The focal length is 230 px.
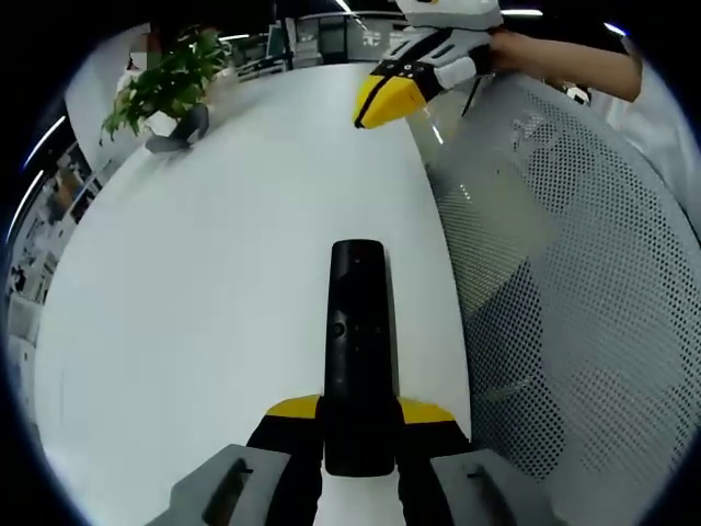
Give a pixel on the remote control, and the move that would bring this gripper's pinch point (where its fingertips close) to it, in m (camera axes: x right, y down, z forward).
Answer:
(358, 340), offset (0.001, -0.021, -0.007)

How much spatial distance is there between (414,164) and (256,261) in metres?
0.20

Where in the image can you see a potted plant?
[170, 89]

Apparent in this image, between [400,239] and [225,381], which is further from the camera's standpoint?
[400,239]

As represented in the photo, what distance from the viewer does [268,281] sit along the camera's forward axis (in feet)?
0.55

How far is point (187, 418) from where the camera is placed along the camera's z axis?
11.2 cm

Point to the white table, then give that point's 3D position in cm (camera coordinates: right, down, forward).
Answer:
(219, 274), at (-12.3, -0.7, 17.2)

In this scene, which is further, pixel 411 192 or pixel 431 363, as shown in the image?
pixel 411 192

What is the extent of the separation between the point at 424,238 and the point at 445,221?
0.04 m

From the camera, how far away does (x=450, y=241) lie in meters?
0.19

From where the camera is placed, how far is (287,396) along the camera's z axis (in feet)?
0.42

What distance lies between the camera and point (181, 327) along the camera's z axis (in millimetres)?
148

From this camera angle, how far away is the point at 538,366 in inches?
4.11

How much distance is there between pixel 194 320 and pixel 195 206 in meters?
0.16

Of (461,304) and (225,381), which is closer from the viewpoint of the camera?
(225,381)

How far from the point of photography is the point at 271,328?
0.15m

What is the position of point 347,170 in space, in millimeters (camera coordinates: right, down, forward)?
(-16, -125, 235)

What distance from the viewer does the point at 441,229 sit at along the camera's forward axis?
0.19 meters

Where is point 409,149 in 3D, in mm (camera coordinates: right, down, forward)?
(61, -172, 259)

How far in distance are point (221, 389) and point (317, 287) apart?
10.3 cm
